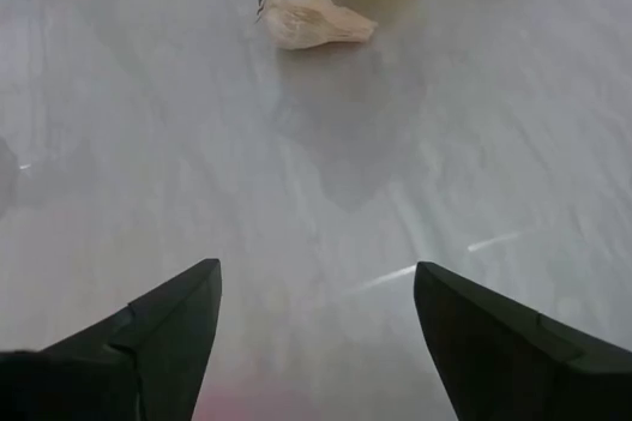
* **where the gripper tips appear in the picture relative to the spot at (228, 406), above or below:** above
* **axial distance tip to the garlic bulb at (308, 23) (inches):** 5
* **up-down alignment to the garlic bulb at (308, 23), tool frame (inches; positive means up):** 3
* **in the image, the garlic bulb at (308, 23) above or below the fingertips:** above
